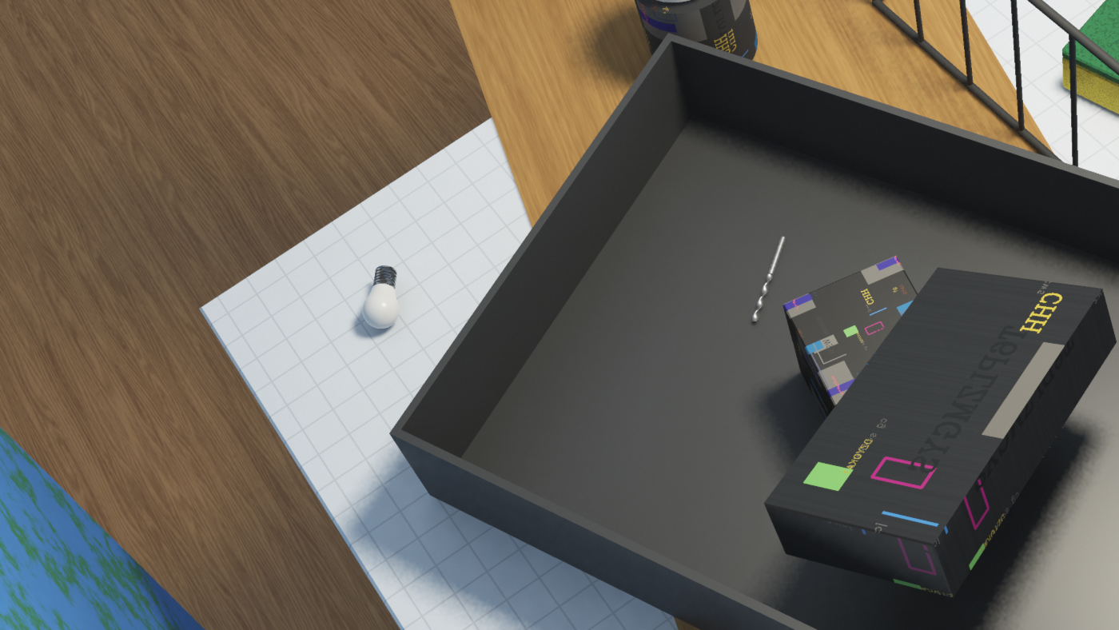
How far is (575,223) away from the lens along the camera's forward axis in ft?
3.60

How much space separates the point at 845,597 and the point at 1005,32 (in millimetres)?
389

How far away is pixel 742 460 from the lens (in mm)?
1038

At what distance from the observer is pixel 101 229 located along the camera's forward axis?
7.137 ft

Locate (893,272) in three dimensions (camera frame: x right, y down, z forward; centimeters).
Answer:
(17.7, -2.3, 99.3)

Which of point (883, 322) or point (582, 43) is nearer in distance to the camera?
point (883, 322)

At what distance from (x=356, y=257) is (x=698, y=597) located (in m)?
0.36

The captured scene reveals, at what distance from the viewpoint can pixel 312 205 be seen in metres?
2.12

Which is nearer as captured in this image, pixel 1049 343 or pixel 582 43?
pixel 1049 343

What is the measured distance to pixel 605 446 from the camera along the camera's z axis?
41.88 inches

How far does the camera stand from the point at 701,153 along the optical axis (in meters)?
1.16

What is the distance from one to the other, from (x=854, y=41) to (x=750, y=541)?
1.146ft

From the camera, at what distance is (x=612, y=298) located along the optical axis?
111.7 cm

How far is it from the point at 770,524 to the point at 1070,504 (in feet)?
0.52

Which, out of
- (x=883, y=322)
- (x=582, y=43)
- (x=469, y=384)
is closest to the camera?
(x=883, y=322)

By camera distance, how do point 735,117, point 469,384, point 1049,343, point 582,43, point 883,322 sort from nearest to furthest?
point 1049,343, point 883,322, point 469,384, point 735,117, point 582,43

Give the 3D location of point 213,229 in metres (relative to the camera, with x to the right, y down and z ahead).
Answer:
(-0.395, -0.097, 2.134)

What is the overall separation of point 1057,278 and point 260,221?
4.071ft

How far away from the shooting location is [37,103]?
2.31 meters

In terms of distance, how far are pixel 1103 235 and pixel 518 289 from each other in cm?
32.7

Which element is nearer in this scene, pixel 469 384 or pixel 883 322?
pixel 883 322

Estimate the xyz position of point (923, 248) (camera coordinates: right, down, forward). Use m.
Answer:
(0.210, -0.039, 1.083)

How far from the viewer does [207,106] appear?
2240mm
